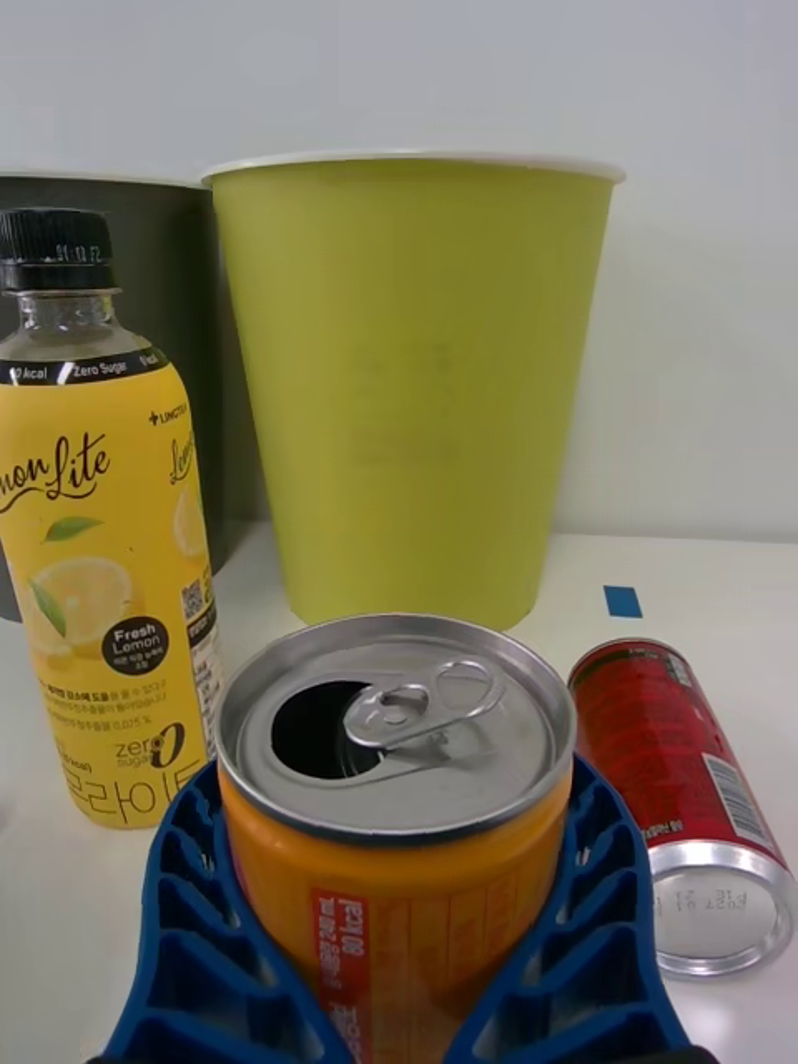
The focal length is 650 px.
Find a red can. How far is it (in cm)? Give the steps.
Pixel: (682, 790)
Opposite edges: (624, 640), (743, 970)
Apparent size = √((743 - 624)² + (970 - 640)²) = 351 px
True size ≈ 11.1 cm
Depth = focal length × true size / apparent size = 650 × 11.1 / 351 = 20.6 cm
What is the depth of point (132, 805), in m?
0.232
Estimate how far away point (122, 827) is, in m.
0.237
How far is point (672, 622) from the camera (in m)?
0.372
